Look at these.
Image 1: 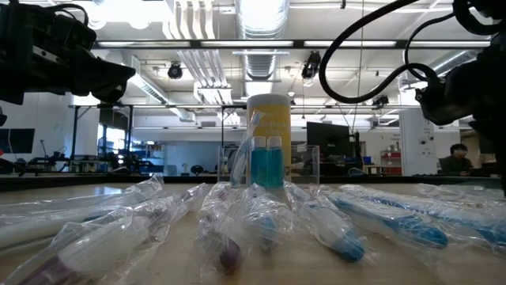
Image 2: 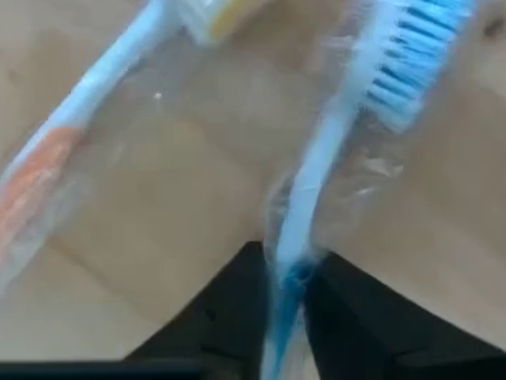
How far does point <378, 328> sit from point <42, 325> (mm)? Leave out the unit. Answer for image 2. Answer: 76
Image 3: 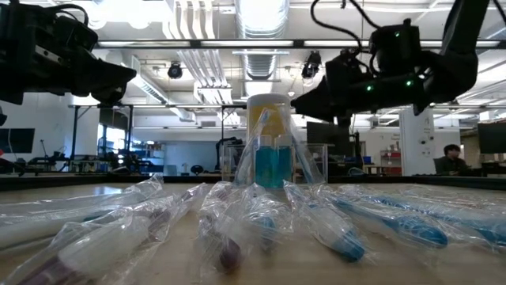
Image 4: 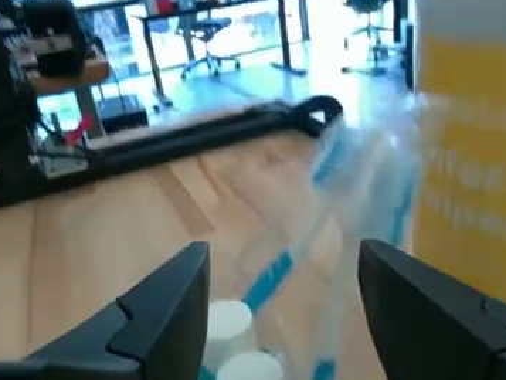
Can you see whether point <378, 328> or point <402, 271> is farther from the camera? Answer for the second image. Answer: point <402, 271>
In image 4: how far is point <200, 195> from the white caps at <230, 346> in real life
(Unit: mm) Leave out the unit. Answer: 342
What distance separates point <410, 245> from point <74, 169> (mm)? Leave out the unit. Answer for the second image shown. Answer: 71
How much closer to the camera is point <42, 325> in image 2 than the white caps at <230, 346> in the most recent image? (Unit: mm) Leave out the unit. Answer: 62
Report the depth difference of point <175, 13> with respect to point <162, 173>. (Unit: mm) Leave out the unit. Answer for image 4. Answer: 3641
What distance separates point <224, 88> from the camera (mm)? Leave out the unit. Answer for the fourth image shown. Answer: 3965
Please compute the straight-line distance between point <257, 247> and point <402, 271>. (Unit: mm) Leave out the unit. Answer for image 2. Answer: 31
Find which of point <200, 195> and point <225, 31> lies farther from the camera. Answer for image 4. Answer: point <225, 31>
